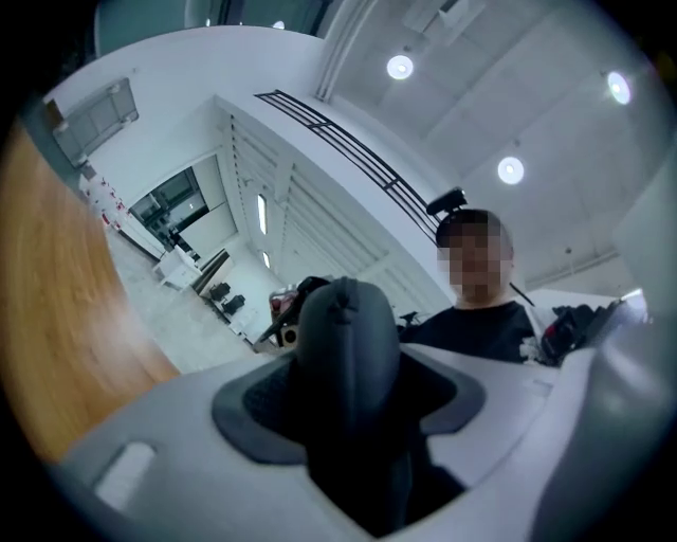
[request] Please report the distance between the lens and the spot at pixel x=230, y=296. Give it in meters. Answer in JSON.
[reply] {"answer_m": 4.142}
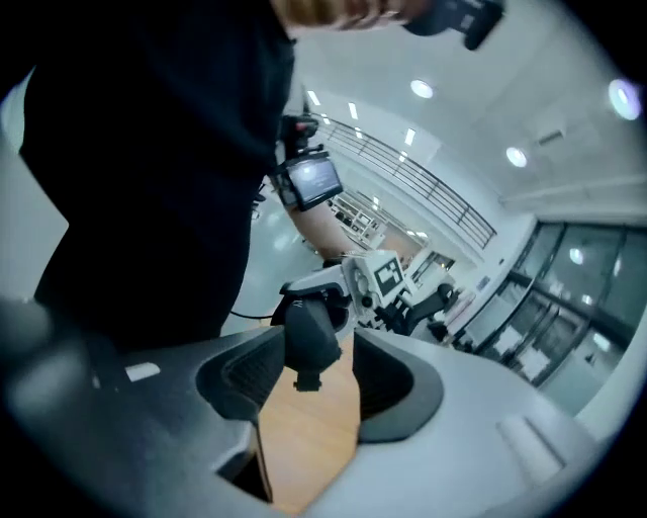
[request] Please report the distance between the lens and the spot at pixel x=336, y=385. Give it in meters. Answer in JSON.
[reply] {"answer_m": 0.393}
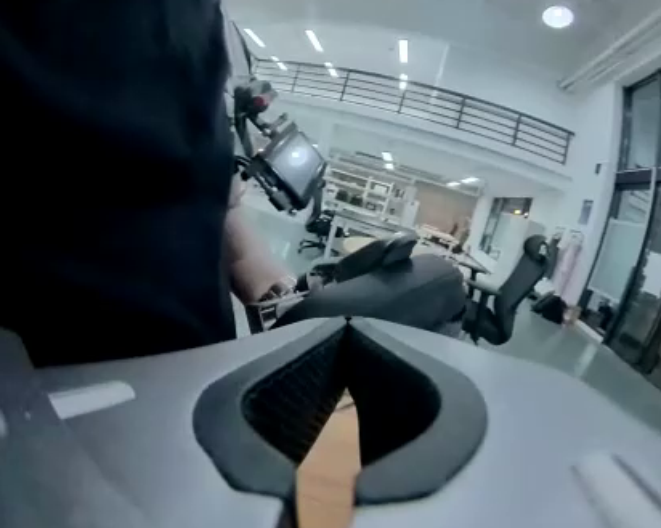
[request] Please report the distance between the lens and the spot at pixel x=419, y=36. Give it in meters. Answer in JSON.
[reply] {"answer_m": 2.798}
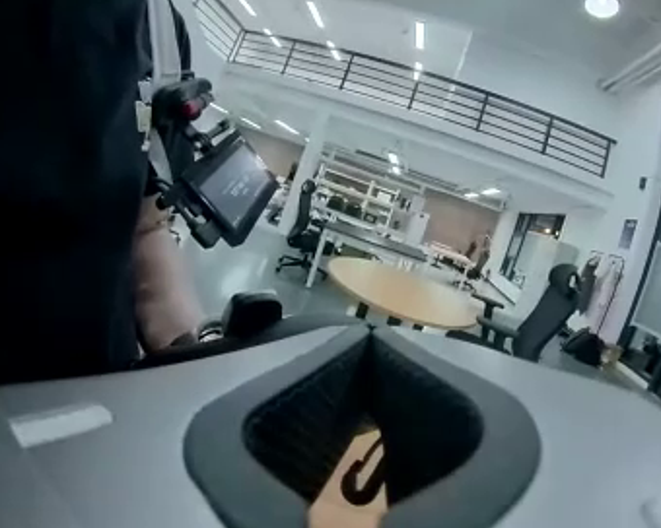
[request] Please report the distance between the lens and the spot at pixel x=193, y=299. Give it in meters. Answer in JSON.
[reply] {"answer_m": 0.316}
